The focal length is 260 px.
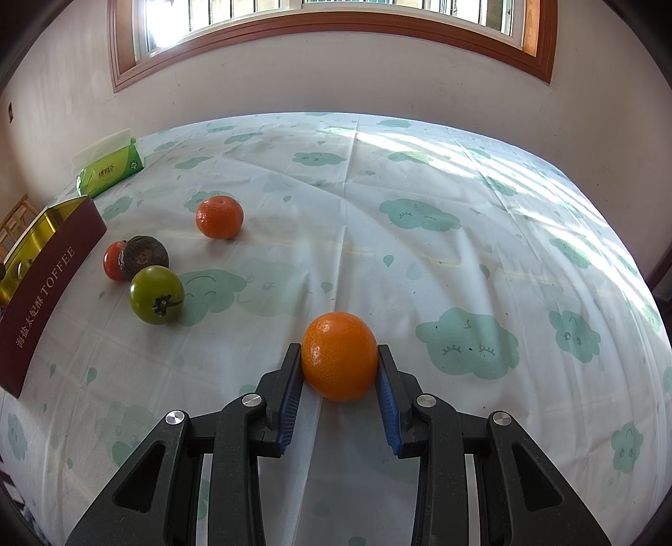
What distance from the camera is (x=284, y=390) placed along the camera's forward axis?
83mm

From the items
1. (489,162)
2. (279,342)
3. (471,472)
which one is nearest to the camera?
(471,472)

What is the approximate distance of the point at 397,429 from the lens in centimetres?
7.0

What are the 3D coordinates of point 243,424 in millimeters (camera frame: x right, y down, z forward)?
(-28, 41, 65)

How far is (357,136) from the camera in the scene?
13.68 inches

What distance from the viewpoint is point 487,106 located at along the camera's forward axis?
0.520 metres

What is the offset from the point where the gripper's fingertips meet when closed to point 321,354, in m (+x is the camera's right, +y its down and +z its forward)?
(-0.008, -0.008, -0.028)

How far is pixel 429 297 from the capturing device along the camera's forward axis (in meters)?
0.152

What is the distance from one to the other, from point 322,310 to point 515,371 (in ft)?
0.398

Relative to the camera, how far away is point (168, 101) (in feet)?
1.948

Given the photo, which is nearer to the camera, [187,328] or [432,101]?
[187,328]

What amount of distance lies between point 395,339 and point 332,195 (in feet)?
0.477

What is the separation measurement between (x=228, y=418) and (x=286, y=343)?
68 millimetres

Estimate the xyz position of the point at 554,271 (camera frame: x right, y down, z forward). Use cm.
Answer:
(19.6, -1.2, 17.3)

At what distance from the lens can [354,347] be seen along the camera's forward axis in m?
0.101

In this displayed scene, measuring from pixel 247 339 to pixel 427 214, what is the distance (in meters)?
0.175

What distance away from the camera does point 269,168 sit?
0.883ft

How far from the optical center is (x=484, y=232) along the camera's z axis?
0.657ft

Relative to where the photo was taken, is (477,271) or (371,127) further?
(371,127)

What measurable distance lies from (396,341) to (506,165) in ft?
1.286

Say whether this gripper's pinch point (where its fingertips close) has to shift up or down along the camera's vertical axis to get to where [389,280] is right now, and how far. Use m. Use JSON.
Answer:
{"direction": "up", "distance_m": 0.039}

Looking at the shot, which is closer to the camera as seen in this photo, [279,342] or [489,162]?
[279,342]

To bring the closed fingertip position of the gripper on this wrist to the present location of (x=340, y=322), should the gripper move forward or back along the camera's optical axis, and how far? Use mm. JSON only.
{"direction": "back", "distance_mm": 20}

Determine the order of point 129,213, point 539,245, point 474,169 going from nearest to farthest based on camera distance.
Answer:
1. point 539,245
2. point 129,213
3. point 474,169

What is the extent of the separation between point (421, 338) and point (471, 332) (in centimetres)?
3.2

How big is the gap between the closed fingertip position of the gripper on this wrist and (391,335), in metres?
0.030

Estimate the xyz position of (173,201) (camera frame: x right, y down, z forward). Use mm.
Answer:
(-180, -91, 232)
